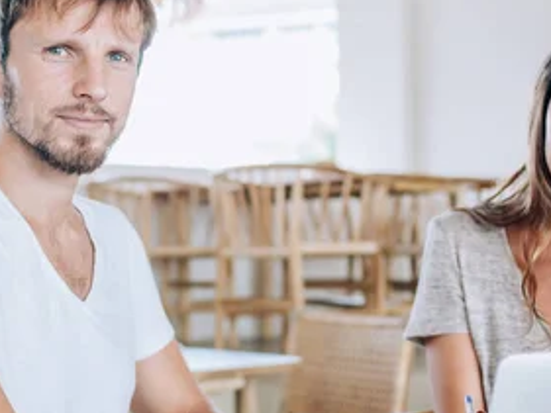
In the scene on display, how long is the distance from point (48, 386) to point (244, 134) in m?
9.96

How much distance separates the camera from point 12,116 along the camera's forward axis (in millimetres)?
1317

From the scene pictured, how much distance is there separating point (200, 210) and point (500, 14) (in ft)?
6.88

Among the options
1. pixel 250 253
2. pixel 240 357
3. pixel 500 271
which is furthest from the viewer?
pixel 250 253

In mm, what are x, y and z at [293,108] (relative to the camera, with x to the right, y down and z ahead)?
(171, -960, 11307)

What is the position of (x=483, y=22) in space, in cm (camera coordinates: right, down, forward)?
(123, -109, 690)

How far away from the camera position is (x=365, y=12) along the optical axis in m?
7.40

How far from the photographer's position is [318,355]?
2.97m

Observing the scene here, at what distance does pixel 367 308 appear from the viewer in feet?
17.8

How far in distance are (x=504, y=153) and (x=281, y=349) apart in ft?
6.26

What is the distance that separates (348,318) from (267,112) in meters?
8.24

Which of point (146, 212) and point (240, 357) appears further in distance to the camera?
point (146, 212)

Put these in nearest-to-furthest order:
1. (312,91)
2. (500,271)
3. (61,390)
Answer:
(61,390)
(500,271)
(312,91)

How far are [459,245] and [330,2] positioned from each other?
977 cm

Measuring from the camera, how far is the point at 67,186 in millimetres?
1332

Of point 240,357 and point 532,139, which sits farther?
point 240,357

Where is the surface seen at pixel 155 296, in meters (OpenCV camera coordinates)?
(-0.15, 0.11, 1.45)

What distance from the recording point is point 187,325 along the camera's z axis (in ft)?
20.0

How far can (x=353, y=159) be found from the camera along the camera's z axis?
24.6 feet

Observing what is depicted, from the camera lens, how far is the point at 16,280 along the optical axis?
3.89 ft

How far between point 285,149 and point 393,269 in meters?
5.04

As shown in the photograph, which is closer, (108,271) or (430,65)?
(108,271)

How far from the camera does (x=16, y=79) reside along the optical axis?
1310mm
